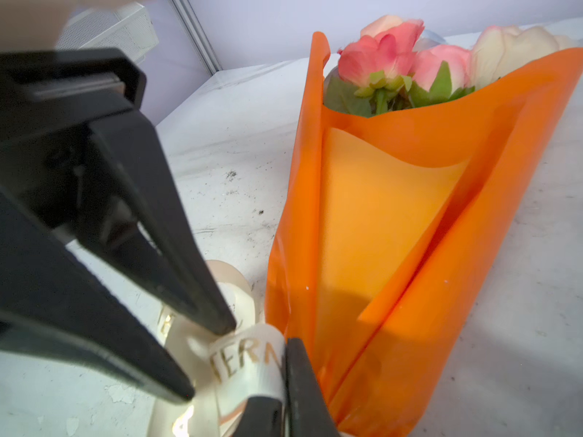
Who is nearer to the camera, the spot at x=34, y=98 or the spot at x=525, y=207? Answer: the spot at x=34, y=98
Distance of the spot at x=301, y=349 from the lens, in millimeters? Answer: roughly 86 mm
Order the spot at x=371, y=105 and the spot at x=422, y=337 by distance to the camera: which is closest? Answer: the spot at x=422, y=337
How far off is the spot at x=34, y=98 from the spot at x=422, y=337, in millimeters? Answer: roughly 160 mm
